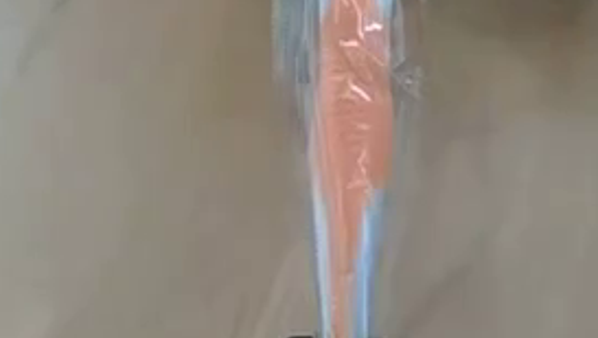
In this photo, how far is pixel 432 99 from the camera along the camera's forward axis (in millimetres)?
163

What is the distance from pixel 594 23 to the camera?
0.164m

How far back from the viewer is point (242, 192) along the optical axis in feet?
0.530

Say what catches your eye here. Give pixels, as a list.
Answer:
- orange accent (340, 80)

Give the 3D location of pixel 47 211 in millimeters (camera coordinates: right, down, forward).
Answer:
(-61, 10, 170)

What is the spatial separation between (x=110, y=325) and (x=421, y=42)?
0.317 feet

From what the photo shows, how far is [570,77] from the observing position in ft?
0.519

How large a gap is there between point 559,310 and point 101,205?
104 millimetres

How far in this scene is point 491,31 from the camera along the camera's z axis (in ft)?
0.552

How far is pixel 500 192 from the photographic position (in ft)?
0.487

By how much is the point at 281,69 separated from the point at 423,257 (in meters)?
0.060

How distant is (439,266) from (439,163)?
0.024 meters

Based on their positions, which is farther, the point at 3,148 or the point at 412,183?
the point at 3,148

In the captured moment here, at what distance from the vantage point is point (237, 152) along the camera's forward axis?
16.7 centimetres

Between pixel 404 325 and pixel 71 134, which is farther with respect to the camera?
pixel 71 134

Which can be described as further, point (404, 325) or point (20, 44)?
point (20, 44)

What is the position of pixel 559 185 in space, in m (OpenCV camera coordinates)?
(0.053, 0.004, 0.147)

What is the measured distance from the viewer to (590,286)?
5.32 inches
